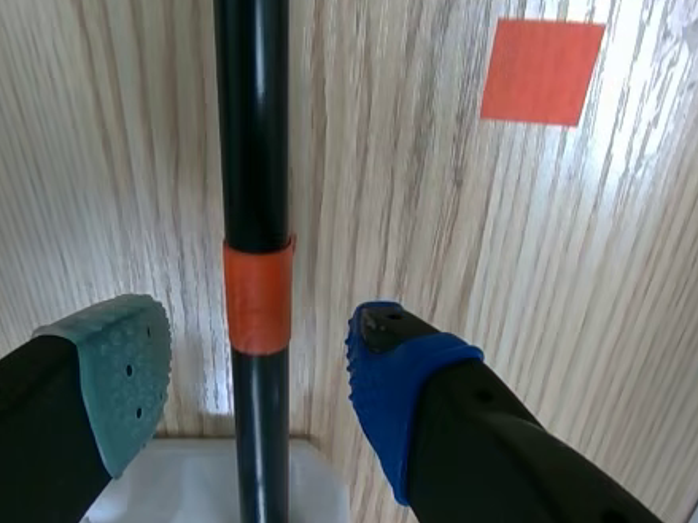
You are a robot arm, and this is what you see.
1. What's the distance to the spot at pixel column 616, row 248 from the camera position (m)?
0.145 m
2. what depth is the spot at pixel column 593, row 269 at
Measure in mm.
147 mm
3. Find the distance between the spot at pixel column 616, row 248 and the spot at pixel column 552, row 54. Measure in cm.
4.8 cm
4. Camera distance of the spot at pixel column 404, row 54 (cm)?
12.0 cm
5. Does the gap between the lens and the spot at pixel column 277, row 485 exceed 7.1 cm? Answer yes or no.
yes
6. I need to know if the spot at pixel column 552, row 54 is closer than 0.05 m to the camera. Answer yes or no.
no
